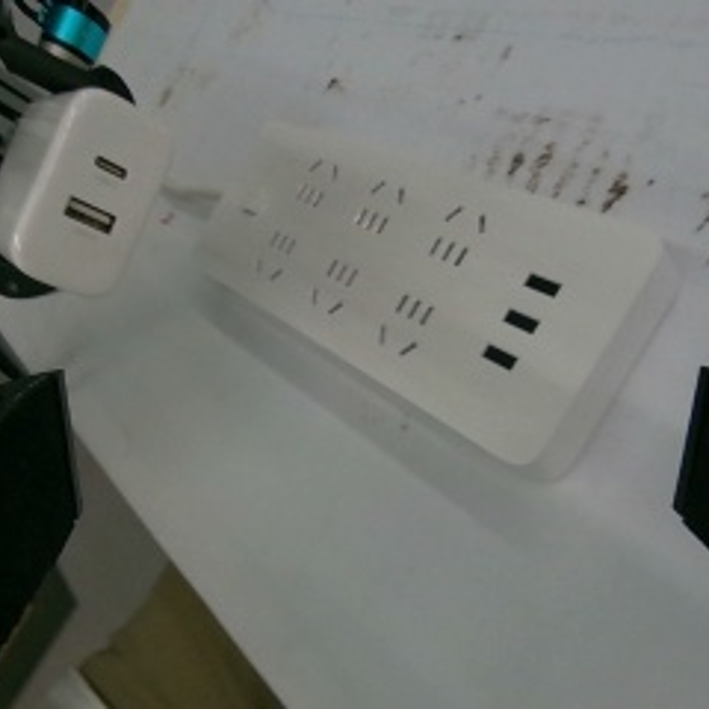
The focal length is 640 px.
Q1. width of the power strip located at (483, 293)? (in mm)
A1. about 84 mm

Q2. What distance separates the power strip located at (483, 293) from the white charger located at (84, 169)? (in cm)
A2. about 14.1 cm

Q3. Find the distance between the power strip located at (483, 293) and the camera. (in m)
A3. about 0.228 m

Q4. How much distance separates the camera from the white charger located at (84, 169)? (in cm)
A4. about 14.8 cm

